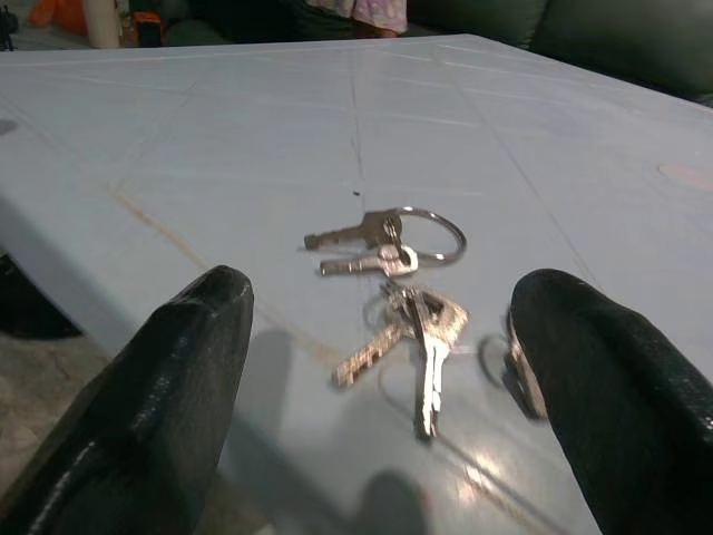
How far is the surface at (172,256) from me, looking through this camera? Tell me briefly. The surface at (172,256) sits 16.0 centimetres from the camera.
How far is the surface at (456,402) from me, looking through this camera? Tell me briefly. The surface at (456,402) sits 13.4 centimetres from the camera.
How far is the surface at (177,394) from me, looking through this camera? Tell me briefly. The surface at (177,394) sits 6.2 centimetres from the camera.
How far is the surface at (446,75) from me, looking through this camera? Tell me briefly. The surface at (446,75) sits 46.7 centimetres from the camera.
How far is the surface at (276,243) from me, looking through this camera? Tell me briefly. The surface at (276,243) sits 17.6 centimetres from the camera.
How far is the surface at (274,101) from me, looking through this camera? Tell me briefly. The surface at (274,101) sits 29.6 centimetres from the camera.
